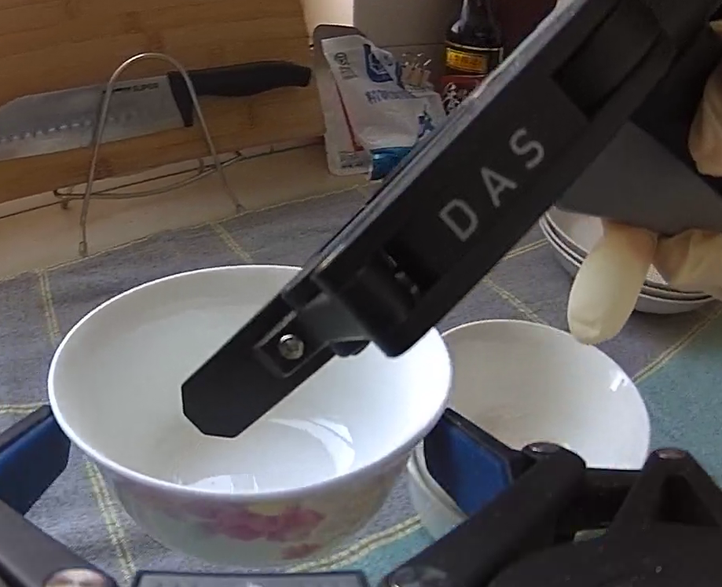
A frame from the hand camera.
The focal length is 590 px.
Is pixel column 115, row 544 more remote from the camera than pixel column 346, row 379? Write 1 for yes and 0 for no.
1
How far does pixel column 525, row 33 lie from the point of view of this shot, in inches?
24
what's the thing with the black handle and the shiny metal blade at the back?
a kitchen knife
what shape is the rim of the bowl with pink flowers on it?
round
How much distance separates the camera from the cutting board at column 106, row 44, in inches?
16
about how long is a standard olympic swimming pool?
an olympic swimming pool is 50 metres long.
Give me the depth of pixel column 544, row 369. Use inches.
11
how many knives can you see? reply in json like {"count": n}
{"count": 1}
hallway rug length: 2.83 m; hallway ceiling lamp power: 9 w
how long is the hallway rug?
the hallway rug is 2.83 m long.
